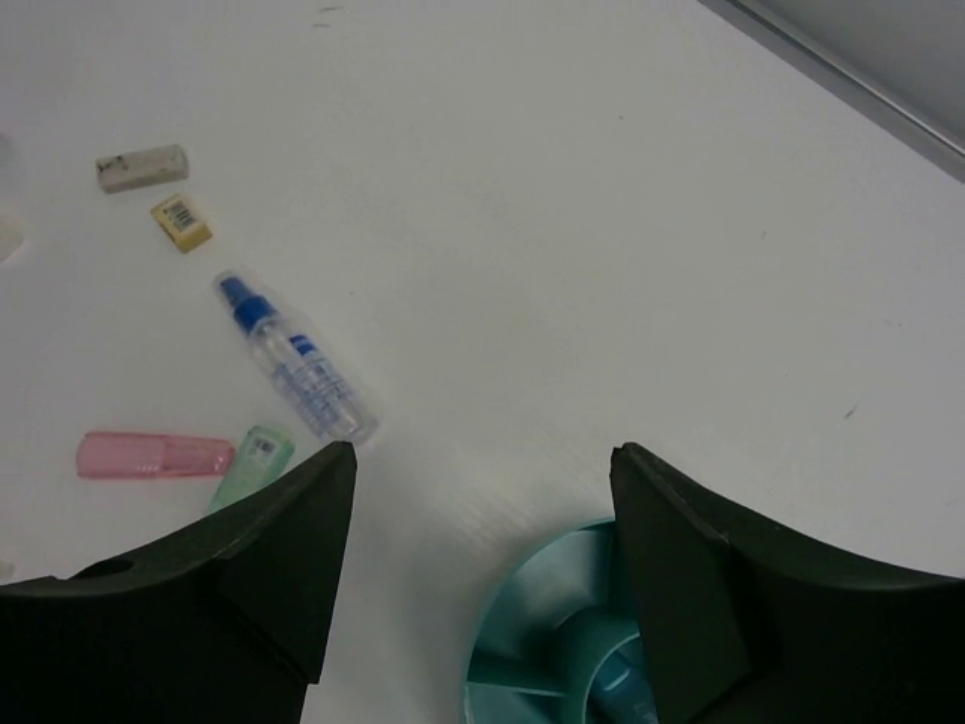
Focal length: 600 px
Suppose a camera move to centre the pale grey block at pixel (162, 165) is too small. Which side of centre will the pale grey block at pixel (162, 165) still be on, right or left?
left
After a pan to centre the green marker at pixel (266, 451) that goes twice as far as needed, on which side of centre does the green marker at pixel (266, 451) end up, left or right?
right
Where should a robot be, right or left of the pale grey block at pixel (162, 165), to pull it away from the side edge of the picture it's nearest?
right
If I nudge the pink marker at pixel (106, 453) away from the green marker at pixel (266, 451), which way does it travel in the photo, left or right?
left
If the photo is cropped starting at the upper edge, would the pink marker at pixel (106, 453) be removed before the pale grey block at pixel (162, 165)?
no
